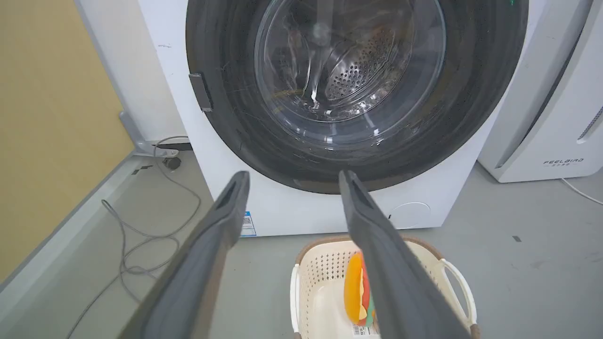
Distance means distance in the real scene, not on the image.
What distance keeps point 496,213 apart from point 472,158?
1.179 feet

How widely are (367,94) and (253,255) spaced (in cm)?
51.6

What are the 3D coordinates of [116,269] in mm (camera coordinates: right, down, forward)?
(-528, 310, 650)

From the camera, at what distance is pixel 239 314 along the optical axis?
1.748ft

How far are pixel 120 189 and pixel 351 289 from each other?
0.977 metres

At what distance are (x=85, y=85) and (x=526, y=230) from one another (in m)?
1.496

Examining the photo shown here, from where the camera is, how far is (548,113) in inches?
23.38

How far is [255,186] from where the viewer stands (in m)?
0.534

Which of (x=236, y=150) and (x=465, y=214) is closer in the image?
(x=236, y=150)

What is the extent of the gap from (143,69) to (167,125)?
0.815ft

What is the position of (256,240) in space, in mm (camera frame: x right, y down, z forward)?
(-123, 232, 686)

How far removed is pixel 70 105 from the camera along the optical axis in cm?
72.7

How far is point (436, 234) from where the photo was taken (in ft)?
2.155

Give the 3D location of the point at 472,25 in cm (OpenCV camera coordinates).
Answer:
(24.4, -19.3, 30.7)

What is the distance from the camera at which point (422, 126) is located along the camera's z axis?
1.325 feet

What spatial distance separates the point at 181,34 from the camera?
34.4 cm

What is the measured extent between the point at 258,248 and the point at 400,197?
0.413m

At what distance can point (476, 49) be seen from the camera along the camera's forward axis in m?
0.321

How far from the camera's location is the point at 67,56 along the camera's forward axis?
2.319ft

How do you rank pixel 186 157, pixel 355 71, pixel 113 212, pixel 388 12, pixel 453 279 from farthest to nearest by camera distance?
pixel 186 157, pixel 113 212, pixel 453 279, pixel 355 71, pixel 388 12

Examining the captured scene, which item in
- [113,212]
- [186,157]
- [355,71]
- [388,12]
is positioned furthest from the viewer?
[186,157]

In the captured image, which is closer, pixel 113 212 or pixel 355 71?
pixel 355 71

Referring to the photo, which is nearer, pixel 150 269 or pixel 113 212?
pixel 150 269
